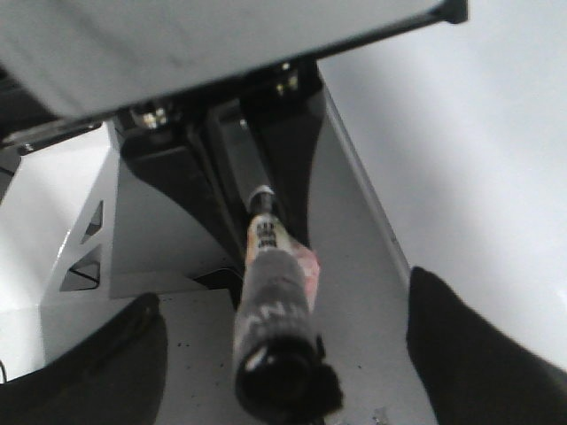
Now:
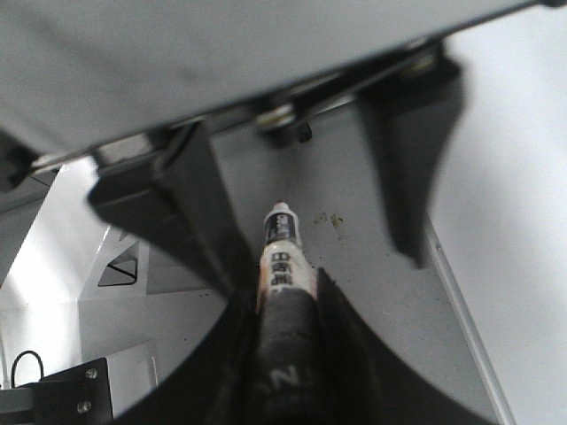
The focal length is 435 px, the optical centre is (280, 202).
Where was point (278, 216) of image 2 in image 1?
moved
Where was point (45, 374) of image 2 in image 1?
[8, 378]
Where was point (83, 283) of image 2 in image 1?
[44, 288]
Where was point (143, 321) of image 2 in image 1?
hidden
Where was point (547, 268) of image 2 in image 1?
[490, 253]
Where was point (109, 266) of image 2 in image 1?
[70, 271]
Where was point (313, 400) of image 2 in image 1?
on the gripper
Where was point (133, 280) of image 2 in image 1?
[95, 284]
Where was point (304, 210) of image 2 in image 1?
hidden
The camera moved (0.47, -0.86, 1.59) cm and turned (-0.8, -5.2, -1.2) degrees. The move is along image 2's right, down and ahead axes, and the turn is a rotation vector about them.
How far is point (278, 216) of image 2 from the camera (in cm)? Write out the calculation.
Same point in image 1: it moved, so can't triangulate
Depth ~ 17.7 cm
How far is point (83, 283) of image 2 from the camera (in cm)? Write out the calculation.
Same point in image 1: (44, 288)
Lens distortion: small
With the camera's turn undone = (44, 288) rotated by (0.8, 5.2, 1.2) degrees = (92, 274)
Disparity in x = 92 - 83 = 9 px, too small to triangulate
Depth ~ 51.2 cm
